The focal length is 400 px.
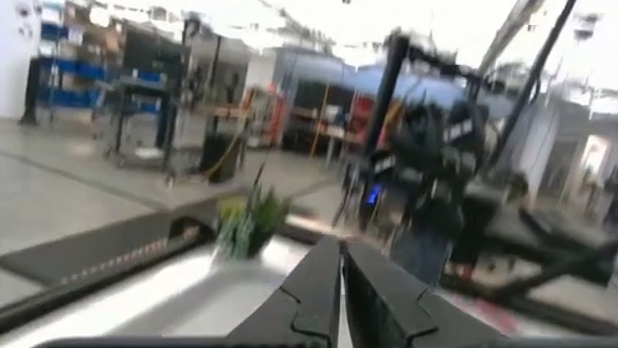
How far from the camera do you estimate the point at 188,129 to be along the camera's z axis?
19.047 feet

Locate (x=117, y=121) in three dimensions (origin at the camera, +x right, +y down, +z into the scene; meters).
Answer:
(-2.613, -0.714, 5.479)

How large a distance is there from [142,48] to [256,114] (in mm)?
1693

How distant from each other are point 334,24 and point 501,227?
4307 millimetres

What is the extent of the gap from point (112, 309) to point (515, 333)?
0.69 meters

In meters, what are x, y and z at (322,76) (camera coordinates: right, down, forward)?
(0.178, -1.336, 5.593)

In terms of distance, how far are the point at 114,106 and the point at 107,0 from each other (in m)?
1.41

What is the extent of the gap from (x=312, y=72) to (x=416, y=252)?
5.12 meters

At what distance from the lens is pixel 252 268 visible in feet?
2.13

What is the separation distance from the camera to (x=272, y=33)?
553.7 centimetres

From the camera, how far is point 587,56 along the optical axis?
3.93m

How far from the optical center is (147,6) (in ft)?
17.97

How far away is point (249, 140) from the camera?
5881 mm

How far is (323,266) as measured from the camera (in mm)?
84

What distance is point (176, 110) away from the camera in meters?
5.67

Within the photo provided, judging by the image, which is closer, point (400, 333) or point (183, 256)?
point (400, 333)

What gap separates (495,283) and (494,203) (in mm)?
794

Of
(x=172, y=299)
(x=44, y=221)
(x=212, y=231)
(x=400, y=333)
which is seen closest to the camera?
(x=400, y=333)

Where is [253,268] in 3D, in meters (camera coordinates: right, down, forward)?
(-0.090, 0.154, 0.650)

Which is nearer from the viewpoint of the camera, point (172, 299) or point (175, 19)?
point (172, 299)

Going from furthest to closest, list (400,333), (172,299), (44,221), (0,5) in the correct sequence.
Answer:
(0,5), (44,221), (172,299), (400,333)

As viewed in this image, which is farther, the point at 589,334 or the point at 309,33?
the point at 309,33

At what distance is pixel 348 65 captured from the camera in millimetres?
5507
